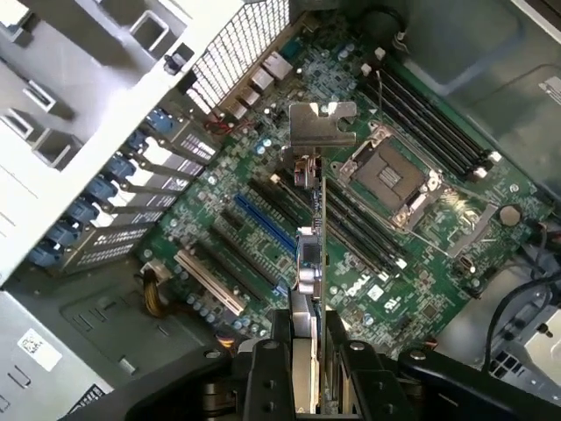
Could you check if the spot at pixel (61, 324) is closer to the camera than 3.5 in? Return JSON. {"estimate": false}
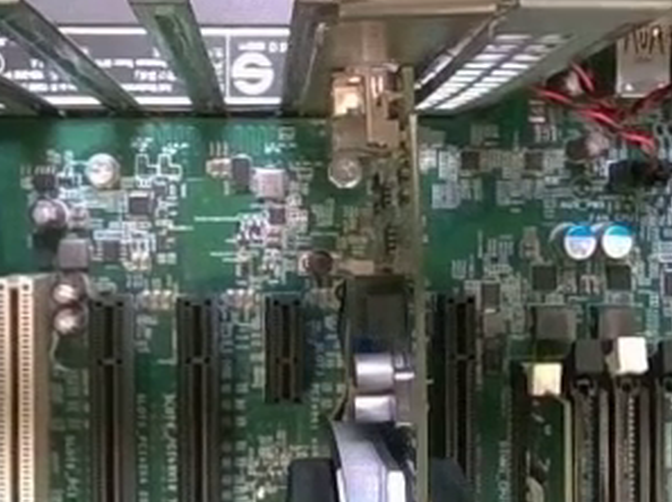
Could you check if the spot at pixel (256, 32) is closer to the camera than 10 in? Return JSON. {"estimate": true}
